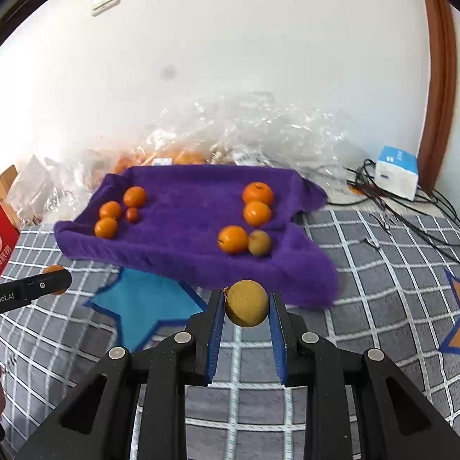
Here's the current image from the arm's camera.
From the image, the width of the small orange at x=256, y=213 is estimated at 3.3 centimeters.
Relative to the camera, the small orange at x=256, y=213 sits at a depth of 26.6 centimeters.
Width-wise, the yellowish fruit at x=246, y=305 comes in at 2.2 centimeters.
